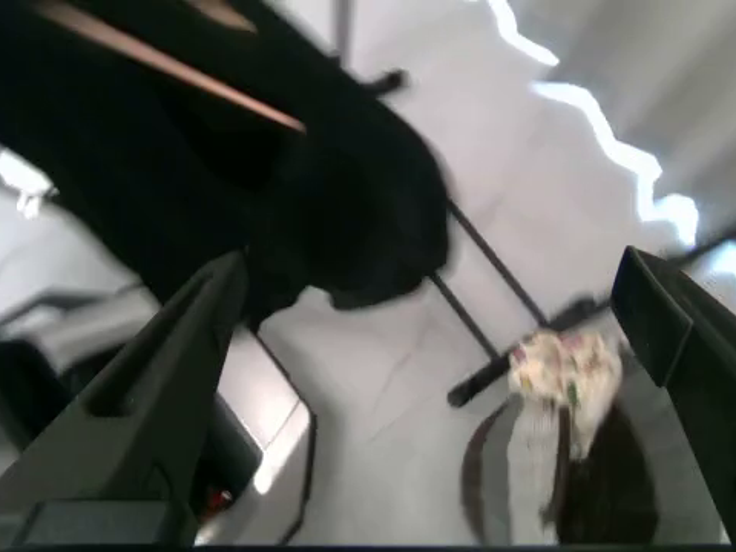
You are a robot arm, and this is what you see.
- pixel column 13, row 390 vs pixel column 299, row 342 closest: Pixel column 13, row 390
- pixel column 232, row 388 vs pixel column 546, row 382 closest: Pixel column 546, row 382
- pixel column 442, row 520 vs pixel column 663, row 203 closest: Pixel column 442, row 520
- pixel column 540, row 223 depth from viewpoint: 45.6 in
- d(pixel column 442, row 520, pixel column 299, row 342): 17.3 in
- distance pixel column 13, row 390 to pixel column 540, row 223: 41.5 in
